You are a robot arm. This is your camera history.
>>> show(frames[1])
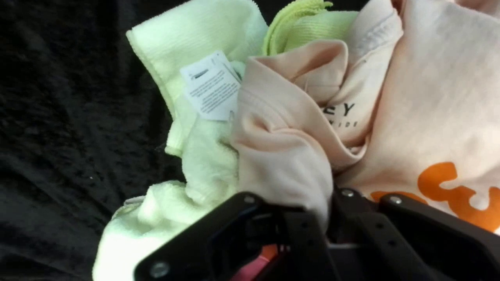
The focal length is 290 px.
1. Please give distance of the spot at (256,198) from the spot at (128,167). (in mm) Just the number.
170
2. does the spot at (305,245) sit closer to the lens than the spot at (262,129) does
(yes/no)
Yes.
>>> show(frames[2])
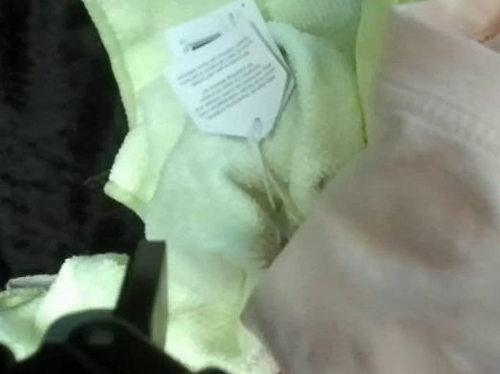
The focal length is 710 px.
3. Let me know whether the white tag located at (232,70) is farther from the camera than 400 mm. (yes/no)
No.
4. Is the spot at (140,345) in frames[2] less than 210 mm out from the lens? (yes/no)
Yes.
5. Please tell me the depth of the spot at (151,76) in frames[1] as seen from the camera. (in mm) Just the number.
230
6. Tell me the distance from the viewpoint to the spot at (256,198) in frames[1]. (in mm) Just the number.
121
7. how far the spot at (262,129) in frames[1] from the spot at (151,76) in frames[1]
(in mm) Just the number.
133
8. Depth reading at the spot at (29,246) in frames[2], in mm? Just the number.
300
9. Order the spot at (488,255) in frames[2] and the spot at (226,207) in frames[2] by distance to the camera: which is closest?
spot at (488,255) in frames[2]
